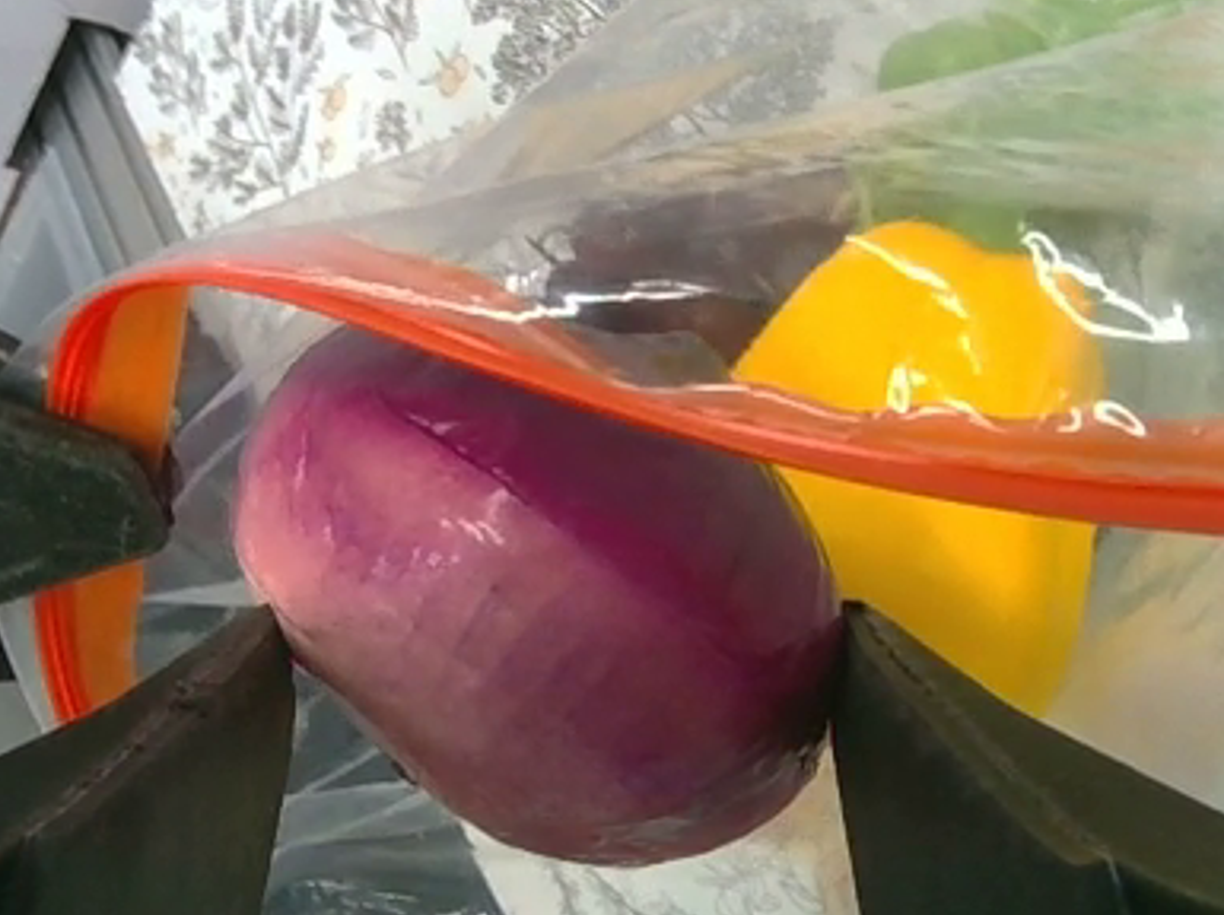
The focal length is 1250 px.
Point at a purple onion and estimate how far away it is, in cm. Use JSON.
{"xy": [570, 608], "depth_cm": 11.9}
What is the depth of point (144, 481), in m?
0.135
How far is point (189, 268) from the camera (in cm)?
12.1
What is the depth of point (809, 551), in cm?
13.6
